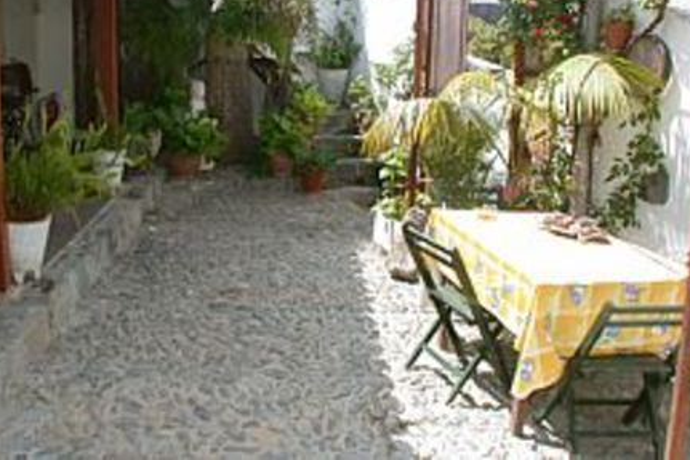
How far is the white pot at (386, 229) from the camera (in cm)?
681.4
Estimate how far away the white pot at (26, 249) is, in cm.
466.0
